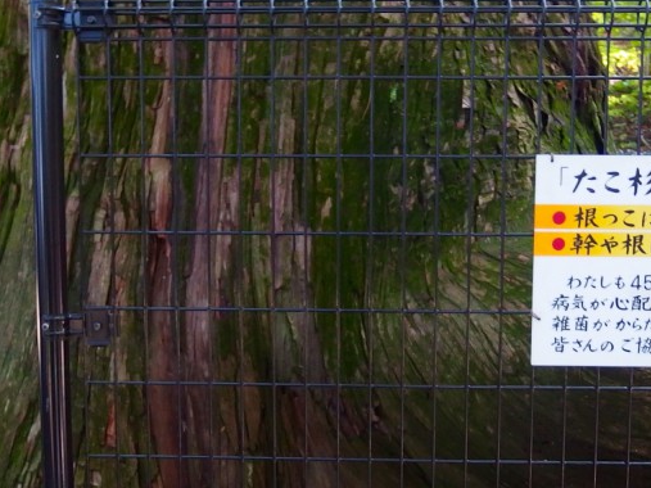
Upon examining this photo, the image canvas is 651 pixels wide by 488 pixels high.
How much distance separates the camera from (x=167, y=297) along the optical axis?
12.5 ft

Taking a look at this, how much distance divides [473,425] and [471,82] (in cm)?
95

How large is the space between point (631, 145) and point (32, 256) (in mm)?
3634

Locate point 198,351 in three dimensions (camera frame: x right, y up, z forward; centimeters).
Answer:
(-41, -35, 382)

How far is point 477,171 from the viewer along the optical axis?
3460mm

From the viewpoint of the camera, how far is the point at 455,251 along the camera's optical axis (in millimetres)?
3392

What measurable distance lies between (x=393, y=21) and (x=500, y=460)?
4.55ft

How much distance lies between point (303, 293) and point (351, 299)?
146 mm

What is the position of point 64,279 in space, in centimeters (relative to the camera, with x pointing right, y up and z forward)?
(-64, -9, 290)

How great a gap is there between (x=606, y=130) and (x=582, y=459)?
0.96m

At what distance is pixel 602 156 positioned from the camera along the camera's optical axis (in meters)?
2.77

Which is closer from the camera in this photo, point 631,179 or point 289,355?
point 631,179

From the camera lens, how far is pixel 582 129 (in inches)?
157

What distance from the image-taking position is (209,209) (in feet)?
12.3

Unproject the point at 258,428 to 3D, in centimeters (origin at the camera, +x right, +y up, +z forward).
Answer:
(-22, -61, 389)

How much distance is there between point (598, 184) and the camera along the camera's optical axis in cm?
280

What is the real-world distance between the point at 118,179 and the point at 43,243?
102 centimetres

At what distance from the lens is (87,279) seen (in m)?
3.71

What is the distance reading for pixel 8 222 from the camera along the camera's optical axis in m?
4.04

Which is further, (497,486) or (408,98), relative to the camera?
(408,98)

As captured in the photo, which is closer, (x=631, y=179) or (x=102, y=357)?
(x=631, y=179)
